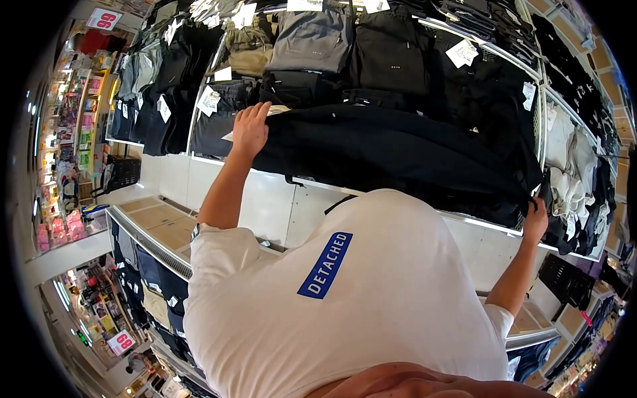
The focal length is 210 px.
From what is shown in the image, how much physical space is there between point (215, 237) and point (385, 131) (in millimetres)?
506

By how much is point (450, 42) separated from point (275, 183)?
1.475 metres

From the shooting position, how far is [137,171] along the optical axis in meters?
1.859

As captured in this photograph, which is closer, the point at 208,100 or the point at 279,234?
the point at 208,100

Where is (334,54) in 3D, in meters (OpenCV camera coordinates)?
(0.047, -0.465, 0.547)

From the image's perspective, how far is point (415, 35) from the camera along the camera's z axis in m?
0.469

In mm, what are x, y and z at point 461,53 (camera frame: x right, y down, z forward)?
(506, -524, 464)

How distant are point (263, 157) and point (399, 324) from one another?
575 mm

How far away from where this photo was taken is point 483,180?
0.497 meters

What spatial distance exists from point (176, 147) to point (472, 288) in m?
1.100

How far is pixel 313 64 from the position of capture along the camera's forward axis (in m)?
0.552

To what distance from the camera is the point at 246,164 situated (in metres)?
0.485

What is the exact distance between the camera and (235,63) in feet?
2.304

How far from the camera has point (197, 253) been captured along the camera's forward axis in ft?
1.074

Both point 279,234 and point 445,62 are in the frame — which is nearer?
point 445,62

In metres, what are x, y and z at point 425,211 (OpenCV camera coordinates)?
(0.232, 0.027, 0.405)

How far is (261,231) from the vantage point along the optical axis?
5.576 feet

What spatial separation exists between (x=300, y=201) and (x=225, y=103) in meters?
0.985

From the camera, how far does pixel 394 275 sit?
0.252 meters

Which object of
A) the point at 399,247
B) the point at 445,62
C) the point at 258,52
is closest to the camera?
the point at 399,247

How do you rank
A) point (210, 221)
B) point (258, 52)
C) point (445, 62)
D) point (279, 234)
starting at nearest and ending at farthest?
point (210, 221), point (445, 62), point (258, 52), point (279, 234)

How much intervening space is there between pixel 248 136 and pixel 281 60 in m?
0.324

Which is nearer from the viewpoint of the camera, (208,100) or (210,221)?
(210,221)
